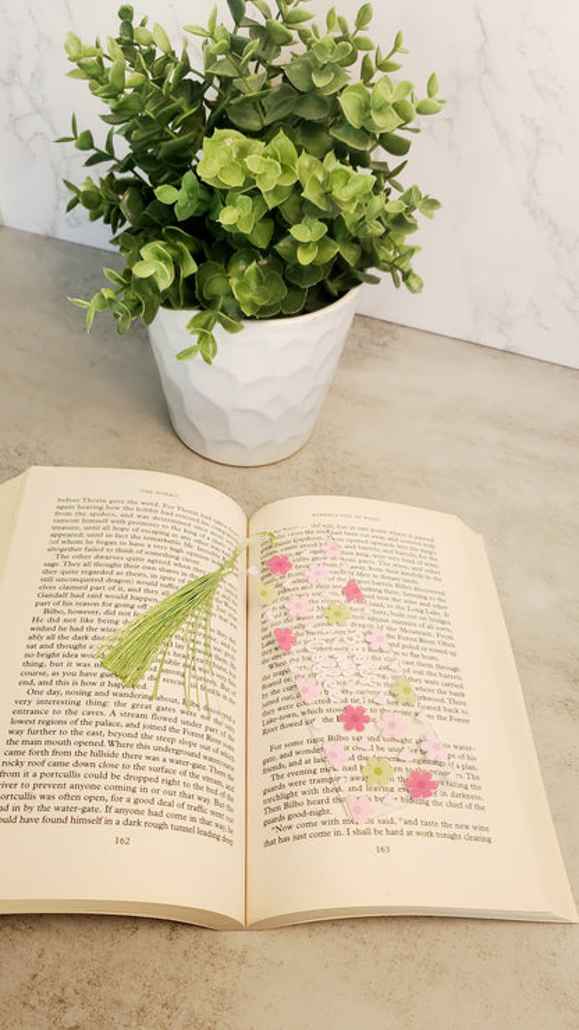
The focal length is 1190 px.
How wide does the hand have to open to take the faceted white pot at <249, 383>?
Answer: Roughly 8.9 cm.
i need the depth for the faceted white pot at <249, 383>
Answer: Maybe 57.1 cm.
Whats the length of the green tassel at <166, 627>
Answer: It's 9.2 cm long.
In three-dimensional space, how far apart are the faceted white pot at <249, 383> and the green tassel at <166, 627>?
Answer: 12.7 cm or so.
